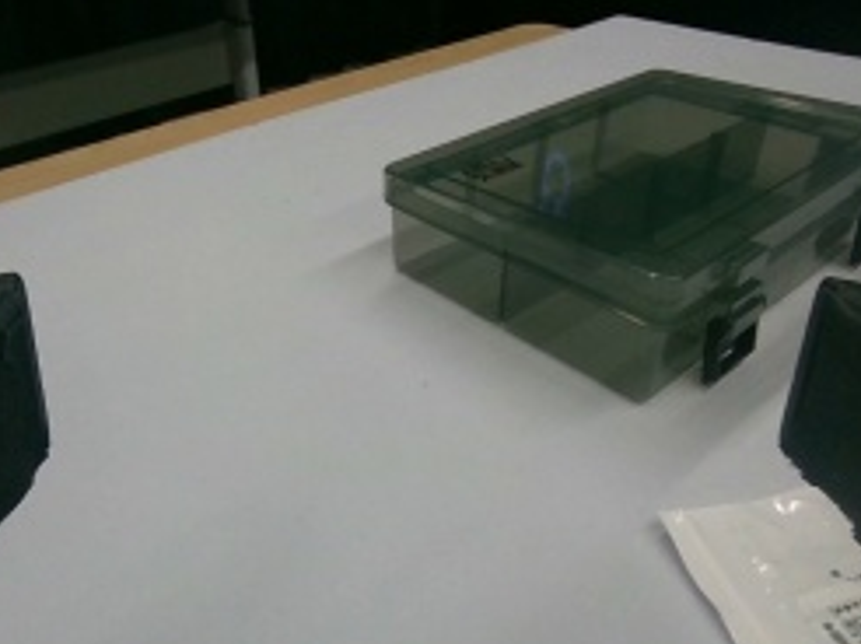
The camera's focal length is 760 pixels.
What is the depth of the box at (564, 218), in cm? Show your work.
True span ~ 17.9 cm
Endpoints: (387, 186), (821, 265)
Span in pixels = sqrt((821 - 387)**2 + (265 - 186)**2) = 441 px
Distance from the camera = focal length * true span / span in pixels = 760 * 17.9 / 441 = 30.8 cm
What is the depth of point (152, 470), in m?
0.24
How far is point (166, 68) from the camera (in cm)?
183.5
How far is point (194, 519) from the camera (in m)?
0.22
